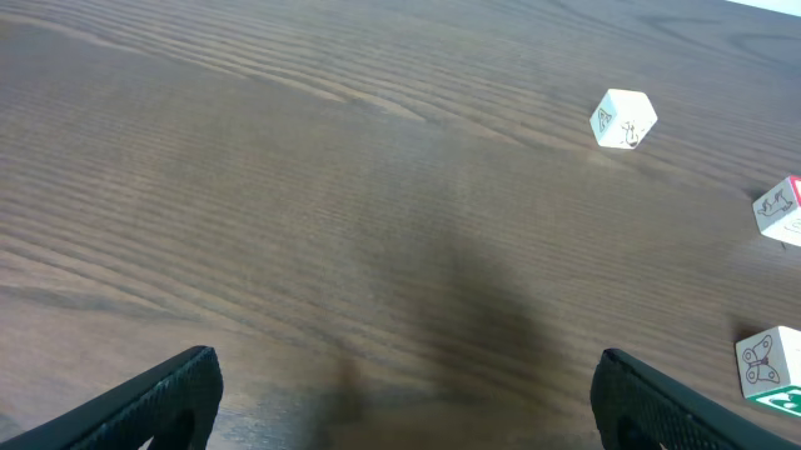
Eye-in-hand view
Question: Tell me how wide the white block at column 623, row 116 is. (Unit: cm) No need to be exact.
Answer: 4 cm

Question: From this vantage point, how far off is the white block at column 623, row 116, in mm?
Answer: 286 mm

